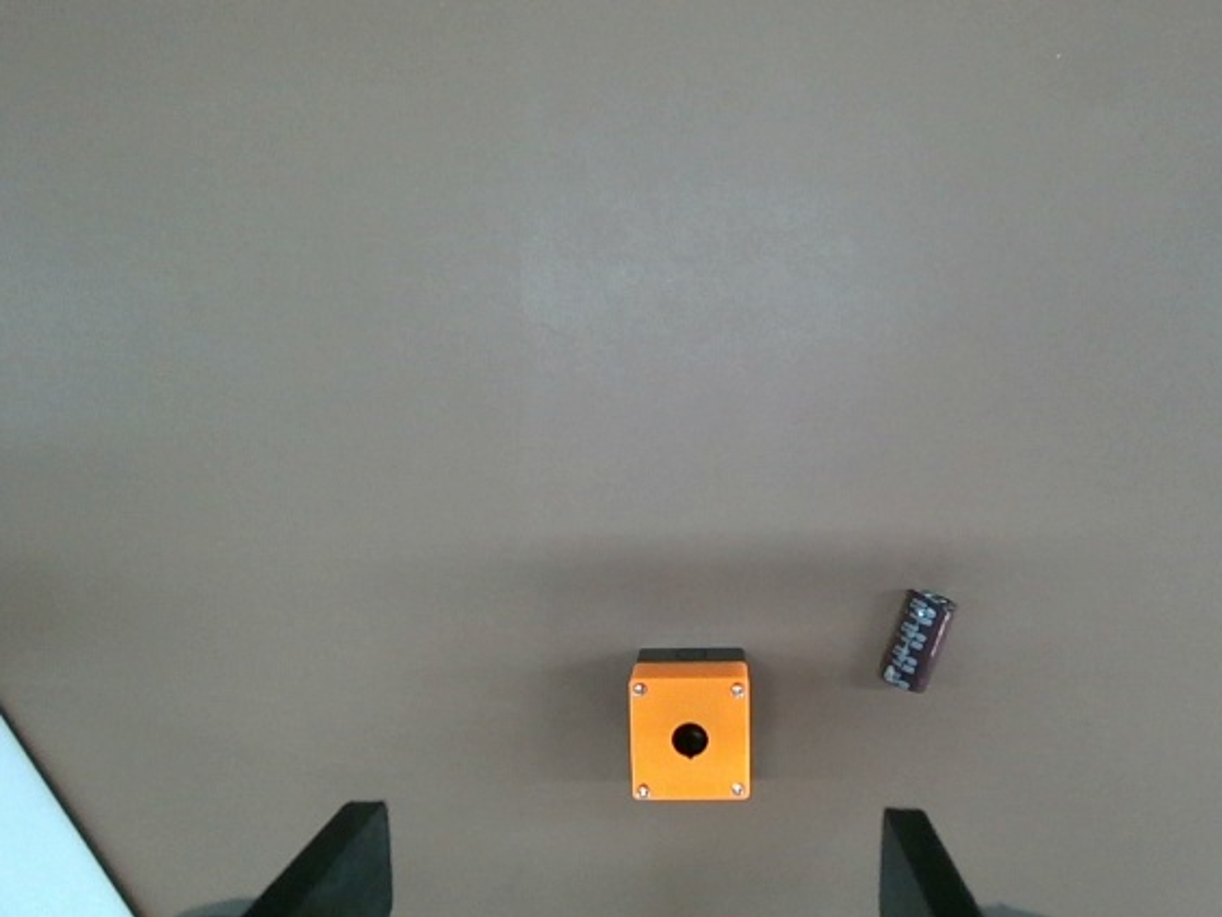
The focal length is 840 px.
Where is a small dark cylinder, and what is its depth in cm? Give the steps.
Position in the image: (917, 638)
Edge pixels: (898, 689), (934, 595)
Span in pixels = sqrt((934 - 898)^2 + (689 - 595)^2) = 101 px
Physical span ≈ 6.3 cm
Distance = focal length * physical span / span in pixels = 840 * 6.3 / 101 = 52.4 cm
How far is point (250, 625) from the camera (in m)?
0.56
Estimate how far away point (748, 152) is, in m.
0.51
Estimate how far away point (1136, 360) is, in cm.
52.0
